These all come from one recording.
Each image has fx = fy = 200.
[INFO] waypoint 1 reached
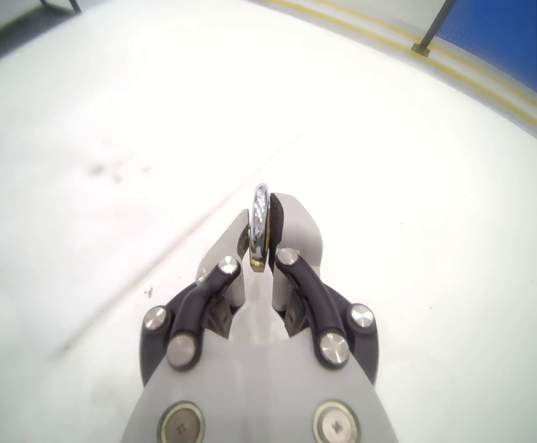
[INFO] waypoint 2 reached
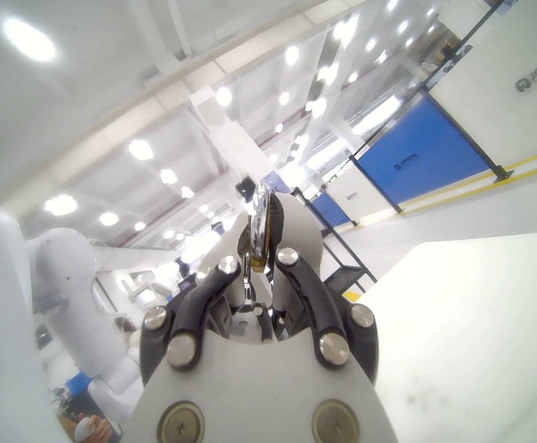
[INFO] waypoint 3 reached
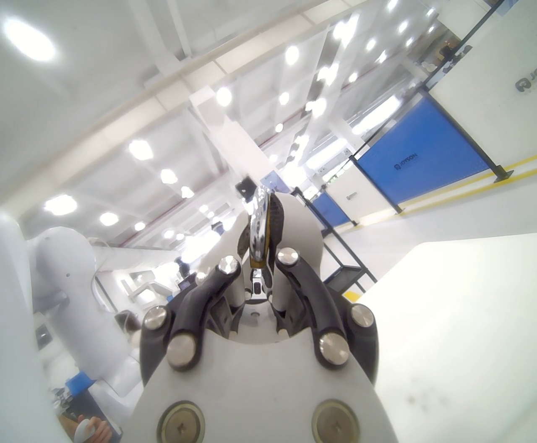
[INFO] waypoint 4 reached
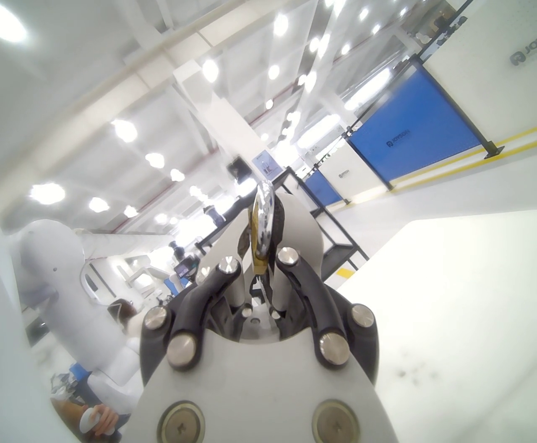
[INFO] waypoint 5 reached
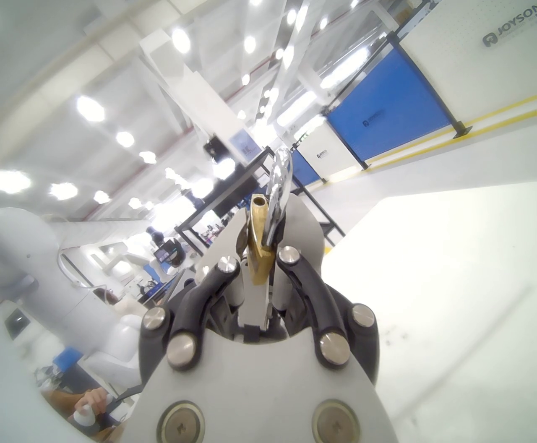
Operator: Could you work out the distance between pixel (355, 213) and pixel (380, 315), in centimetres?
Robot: 221.8
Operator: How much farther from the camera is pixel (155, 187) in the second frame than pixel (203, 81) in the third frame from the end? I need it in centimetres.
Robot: 152.0
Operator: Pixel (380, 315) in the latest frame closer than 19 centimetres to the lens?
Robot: no
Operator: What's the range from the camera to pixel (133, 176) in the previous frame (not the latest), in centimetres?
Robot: 365.2
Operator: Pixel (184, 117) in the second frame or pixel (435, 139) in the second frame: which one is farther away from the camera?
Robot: pixel (184, 117) in the second frame
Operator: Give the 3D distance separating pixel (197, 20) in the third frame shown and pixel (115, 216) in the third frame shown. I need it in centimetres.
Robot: 344.2
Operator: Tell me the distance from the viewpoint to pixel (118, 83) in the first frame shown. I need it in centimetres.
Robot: 23.8
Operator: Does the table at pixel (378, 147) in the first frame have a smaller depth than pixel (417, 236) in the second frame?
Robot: yes
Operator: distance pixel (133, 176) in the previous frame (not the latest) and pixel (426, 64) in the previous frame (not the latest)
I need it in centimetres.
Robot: 439.3
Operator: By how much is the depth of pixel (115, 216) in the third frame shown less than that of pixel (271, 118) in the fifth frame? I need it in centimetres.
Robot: 147.5
